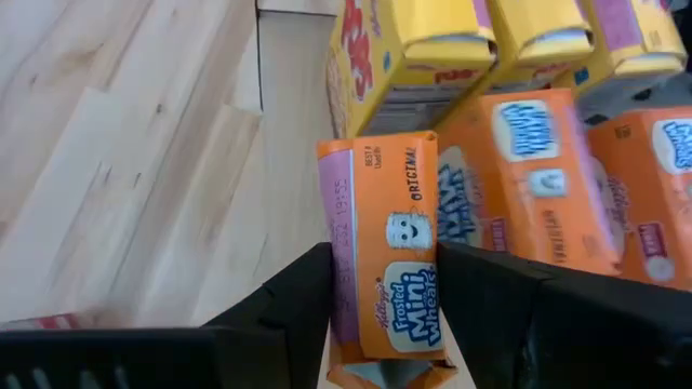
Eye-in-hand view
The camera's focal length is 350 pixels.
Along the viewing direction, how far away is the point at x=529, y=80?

Looks like 16 cm.

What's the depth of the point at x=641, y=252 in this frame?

Estimated at 14 cm.

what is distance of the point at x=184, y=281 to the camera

Estimated at 34 cm.

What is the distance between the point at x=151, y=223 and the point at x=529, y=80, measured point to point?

They're about 35 cm apart.

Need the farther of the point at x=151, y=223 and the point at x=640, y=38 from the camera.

That's the point at x=151, y=223.

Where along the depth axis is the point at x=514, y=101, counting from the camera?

Roughly 14 cm.

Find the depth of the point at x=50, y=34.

It's about 38 cm away.

